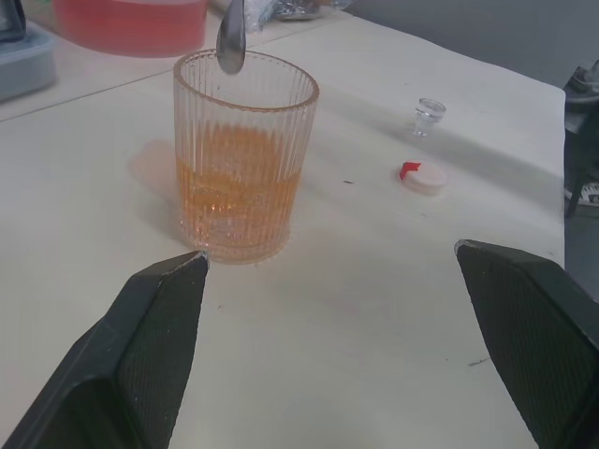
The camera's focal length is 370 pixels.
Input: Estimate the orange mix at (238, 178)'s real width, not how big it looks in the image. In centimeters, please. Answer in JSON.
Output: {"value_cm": 6}
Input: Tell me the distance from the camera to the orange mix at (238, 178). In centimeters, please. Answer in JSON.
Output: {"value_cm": 18}
